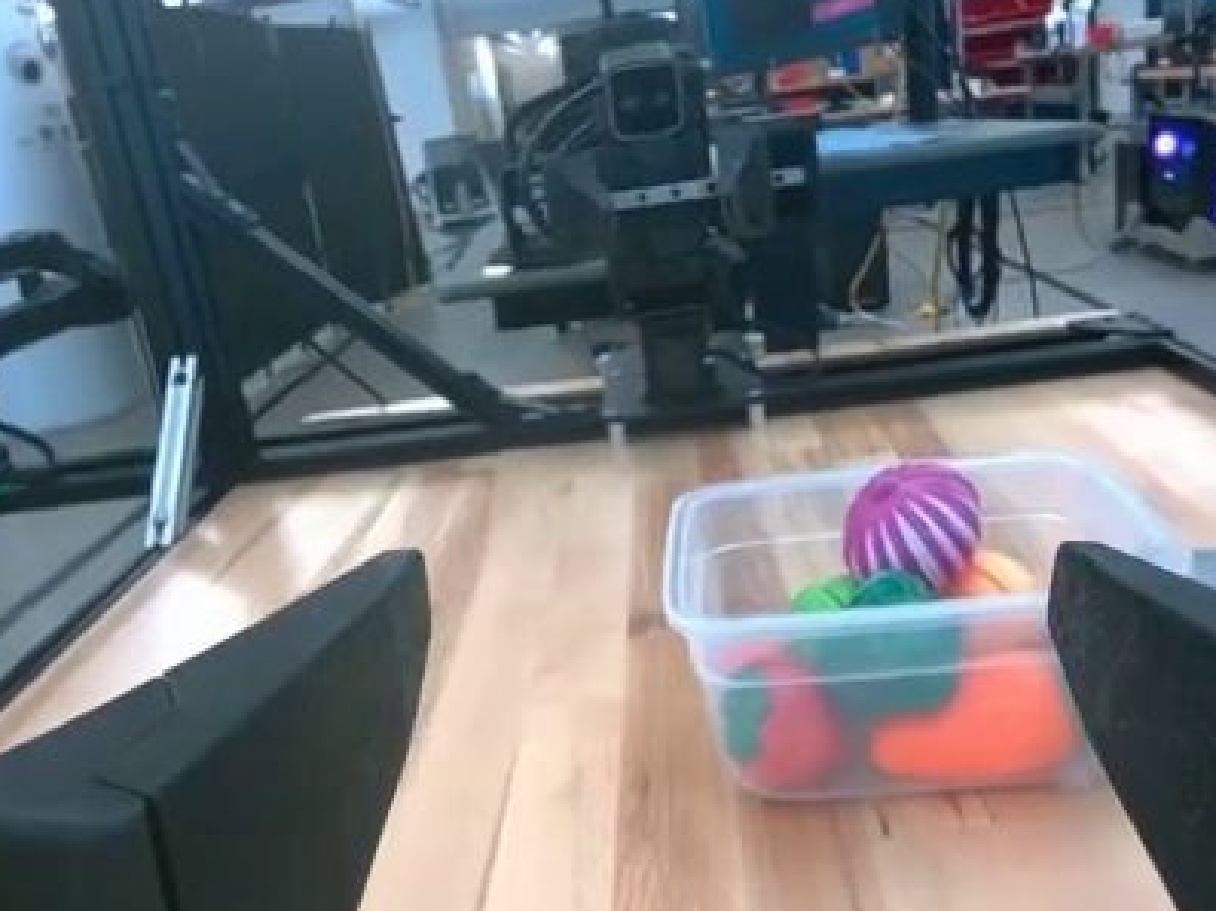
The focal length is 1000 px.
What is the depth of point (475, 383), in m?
0.765
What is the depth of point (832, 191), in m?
1.148
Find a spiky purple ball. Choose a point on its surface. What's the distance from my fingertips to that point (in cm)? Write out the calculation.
Where the fingertips would meet: at (744, 584), depth ≈ 10.9 cm
Spiky purple ball: at (912, 527), depth ≈ 36.9 cm
Ahead = object depth - fingertip depth = 36.9 - 10.9 = 26.0 cm
Right of the fingertips ≈ 8.7 cm
Down from the fingertips ≈ 2.3 cm
Straight-line distance = √(ahead² + right² + down²) = √(26.0² + 8.7² + 2.3²) = 27.5 cm
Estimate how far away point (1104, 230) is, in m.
4.838
